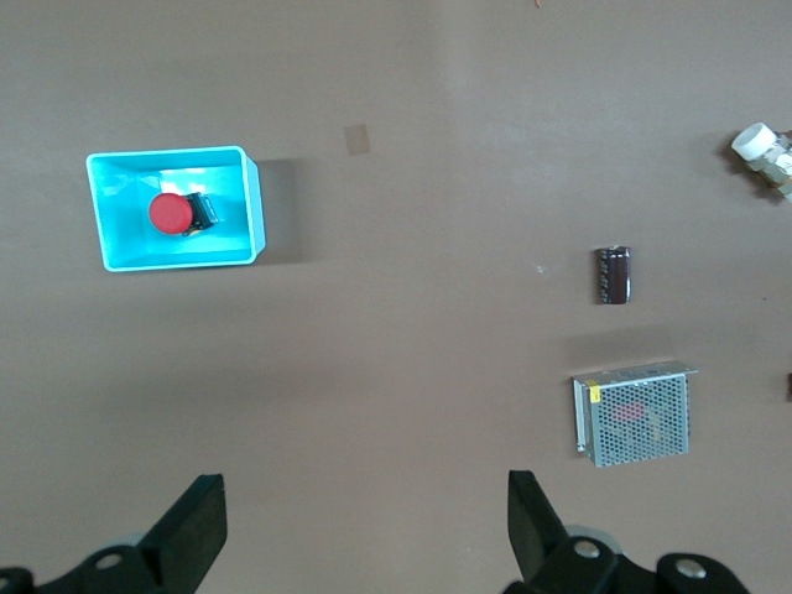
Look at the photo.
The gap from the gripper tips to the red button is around 0.371 m.
